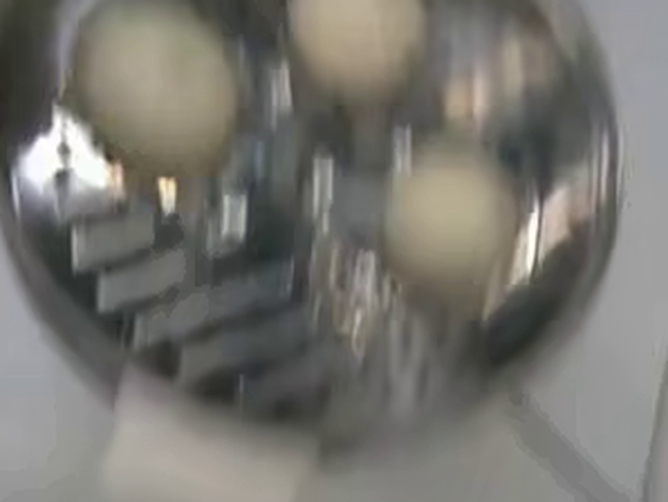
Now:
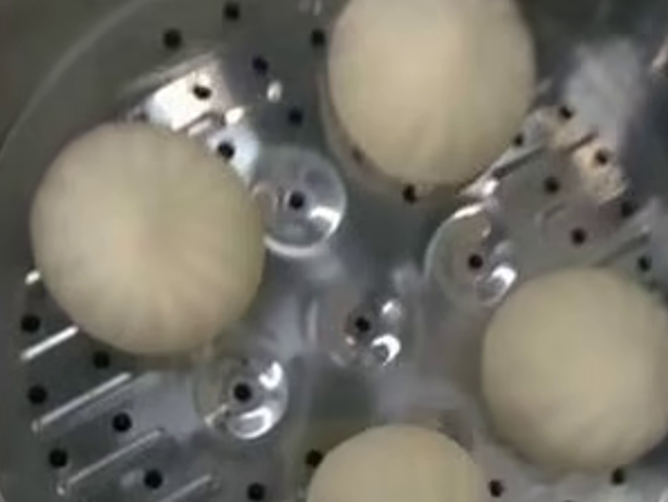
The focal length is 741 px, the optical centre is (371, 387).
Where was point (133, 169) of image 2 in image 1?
[167, 22]
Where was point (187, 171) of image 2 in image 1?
[200, 33]
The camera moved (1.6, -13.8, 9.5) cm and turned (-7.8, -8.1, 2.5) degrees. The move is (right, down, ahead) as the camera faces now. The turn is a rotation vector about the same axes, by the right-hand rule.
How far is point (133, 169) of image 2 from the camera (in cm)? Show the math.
Same point in image 1: (167, 22)
Lens distortion: small
With the camera's turn undone = (167, 22) rotated by (7.8, 8.1, -2.5) degrees = (246, -91)
Shift in y = -91 - 169 = -260 px
Pixels from centre = -91 - 387 = -478 px
Depth = (focal length * move down - pixels from centre * move ahead) / shift = (741 * (-13.8) - (-478) * 9.5) / (-260) = (-10225.8 - (-4541)) / (-260) = -5684.8 / (-260) = 21.9 cm
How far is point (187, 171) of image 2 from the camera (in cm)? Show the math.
Same point in image 1: (200, 33)
Lens distortion: small
With the camera's turn undone = (200, 33) rotated by (7.8, 8.1, -2.5) degrees = (281, -83)
Shift in y = -83 - 171 = -254 px
Pixels from centre = -83 - 387 = -470 px
Depth = (focal length * move down - pixels from centre * move ahead) / shift = (741 * (-13.8) - (-470) * 9.5) / (-254) = (-10225.8 - (-4465)) / (-254) = -5760.8 / (-254) = 22.7 cm
